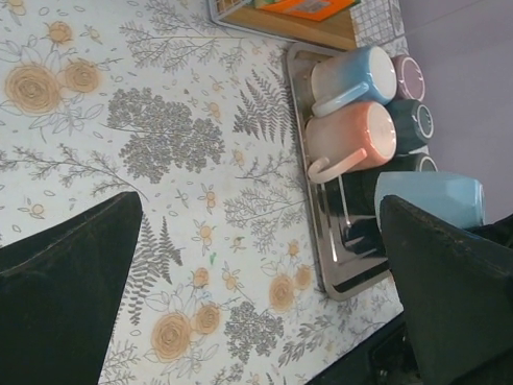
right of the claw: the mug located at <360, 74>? yes
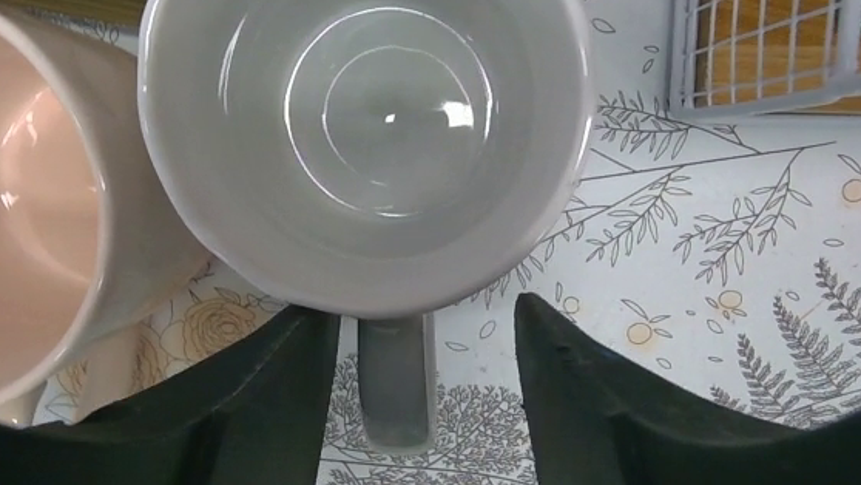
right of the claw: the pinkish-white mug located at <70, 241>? no
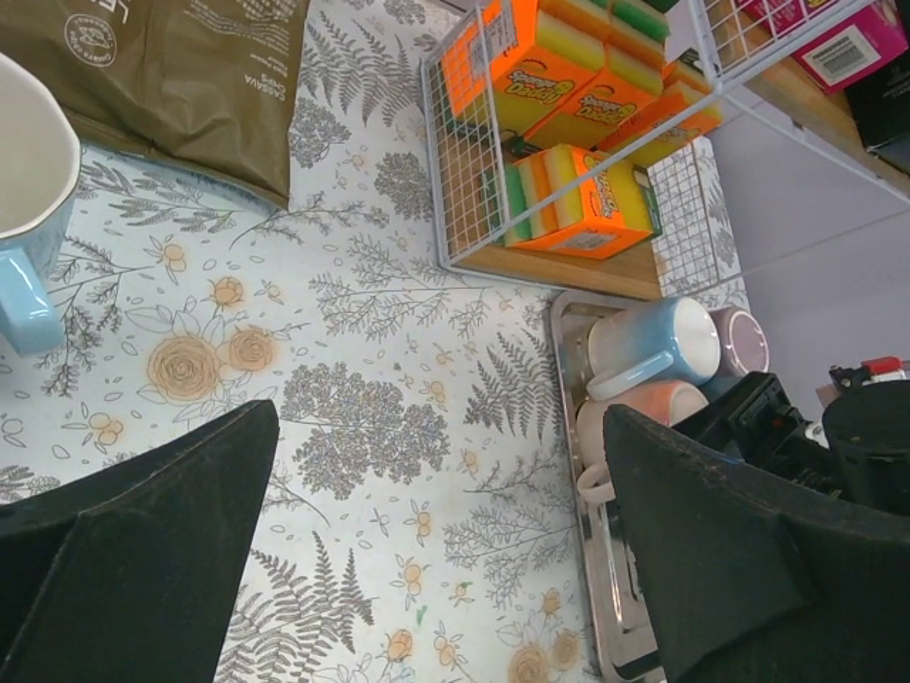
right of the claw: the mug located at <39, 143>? no
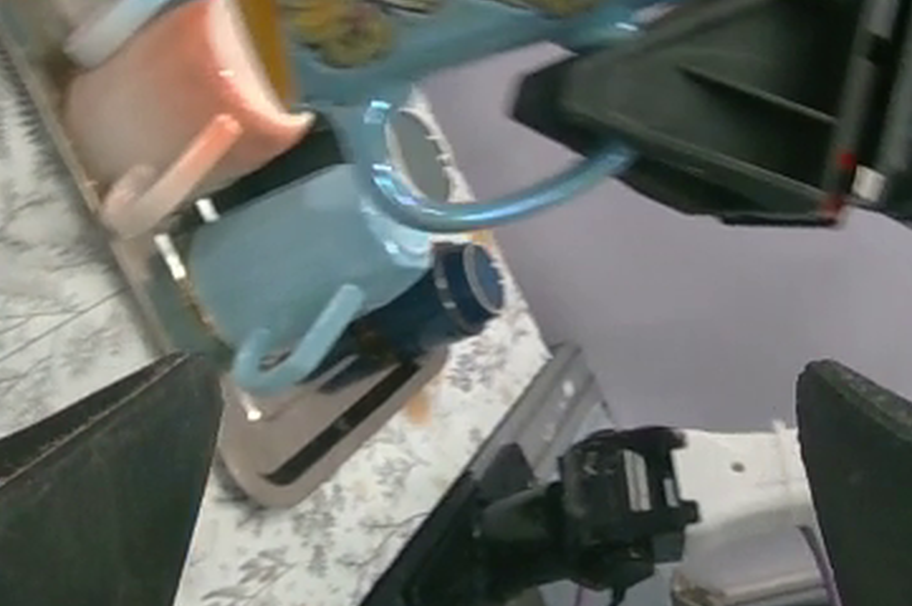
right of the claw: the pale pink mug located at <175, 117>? no
